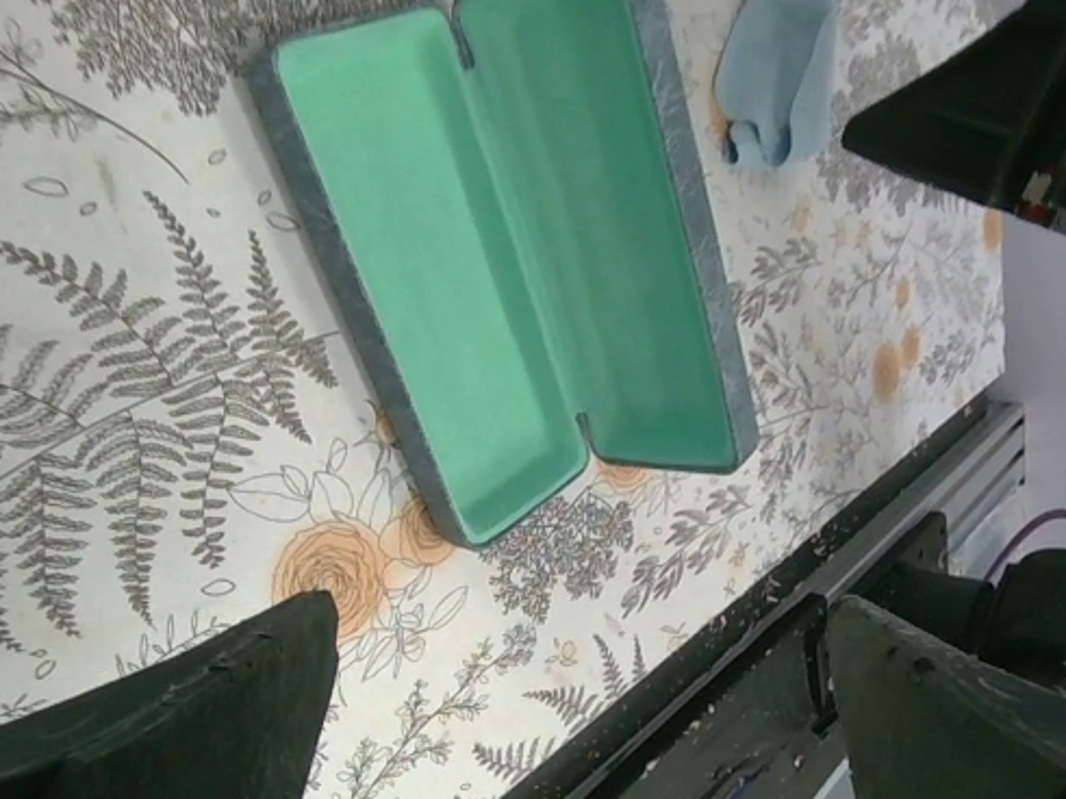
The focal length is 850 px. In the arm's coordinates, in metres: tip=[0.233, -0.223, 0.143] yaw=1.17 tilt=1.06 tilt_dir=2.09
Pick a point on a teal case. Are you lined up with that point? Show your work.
Teal case: pixel (489, 163)
Where the gripper would land if lowered straight down: (231, 535)
Offset right in the image: about 0.084 m
Offset up in the image: about 0.118 m
Image right, in the arm's axes = (cos(yaw), sin(yaw)) = (cos(1.17), sin(1.17)) = (0.390, 0.921)
Image up, in the arm's axes = (-sin(yaw), cos(yaw)) = (-0.921, 0.390)
Move = offset right * image right + offset up * image up = 0.084 * (0.390, 0.921) + 0.118 * (-0.921, 0.390) = (-0.076, 0.123) m
Target = tip + move = (0.233, -0.223) + (-0.076, 0.123) = (0.157, -0.100) m
Distance to move = sqrt((-0.076)^2 + 0.123^2) = 0.145 m
Lined up (within 0.02 m)? 0.145 >= 0.02, so no
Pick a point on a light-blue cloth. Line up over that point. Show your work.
Light-blue cloth: pixel (773, 81)
Where the gripper would land if lowered straight down: (231, 535)
Offset right in the image: about 0.253 m
Offset up in the image: about 0.194 m
Image right, in the arm's axes = (cos(yaw), sin(yaw)) = (cos(1.17), sin(1.17)) = (0.390, 0.921)
Image up, in the arm's axes = (-sin(yaw), cos(yaw)) = (-0.921, 0.390)
Move = offset right * image right + offset up * image up = 0.253 * (0.390, 0.921) + 0.194 * (-0.921, 0.390) = (-0.080, 0.309) m
Target = tip + move = (0.233, -0.223) + (-0.080, 0.309) = (0.153, 0.086) m
Distance to move = sqrt((-0.080)^2 + 0.309^2) = 0.319 m
Lined up before moving (within 0.02 m)? 0.319 >= 0.02, so no
